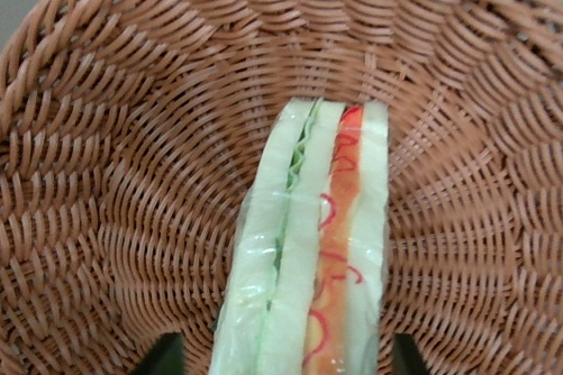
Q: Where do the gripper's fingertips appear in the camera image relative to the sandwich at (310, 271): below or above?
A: below
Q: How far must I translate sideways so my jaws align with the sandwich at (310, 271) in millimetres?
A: 8 to the right
